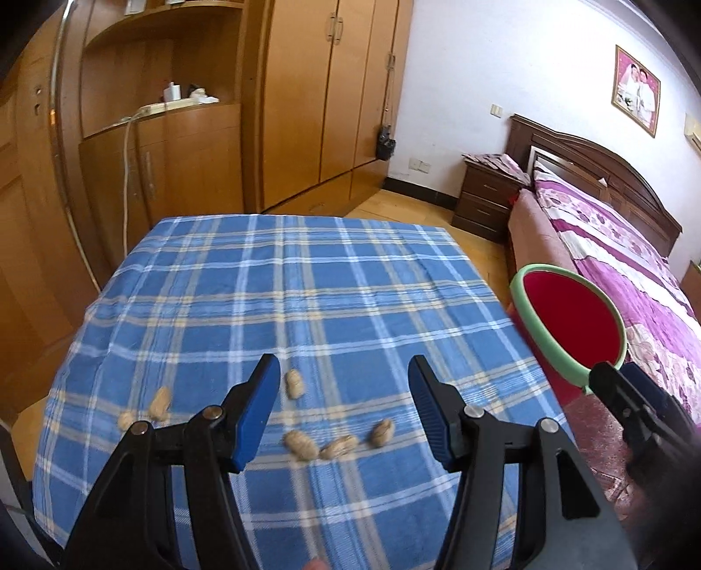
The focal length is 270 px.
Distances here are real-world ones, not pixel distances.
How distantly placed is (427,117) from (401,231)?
189.8 centimetres

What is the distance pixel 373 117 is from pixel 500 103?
41.82 inches

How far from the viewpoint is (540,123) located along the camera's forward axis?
4.457ft

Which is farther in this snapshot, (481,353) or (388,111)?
(388,111)

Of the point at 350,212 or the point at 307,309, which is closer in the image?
the point at 307,309

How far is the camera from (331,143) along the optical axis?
115.5cm

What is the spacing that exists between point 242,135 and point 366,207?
1.272 m

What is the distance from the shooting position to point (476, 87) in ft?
4.731

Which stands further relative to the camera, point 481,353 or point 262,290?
point 262,290

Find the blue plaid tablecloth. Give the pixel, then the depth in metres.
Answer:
(307, 281), 0.331 metres

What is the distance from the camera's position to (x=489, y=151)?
170.2 centimetres

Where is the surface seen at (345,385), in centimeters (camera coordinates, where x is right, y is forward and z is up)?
(-0.1, 22.8, -8.4)

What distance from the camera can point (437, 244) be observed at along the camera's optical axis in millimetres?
457

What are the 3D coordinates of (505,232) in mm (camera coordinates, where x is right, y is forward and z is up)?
(1159, 1688, 418)

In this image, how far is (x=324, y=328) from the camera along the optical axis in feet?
0.910

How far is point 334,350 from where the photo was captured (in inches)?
10.10

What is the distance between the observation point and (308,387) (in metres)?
0.221

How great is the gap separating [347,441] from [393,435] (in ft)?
0.137
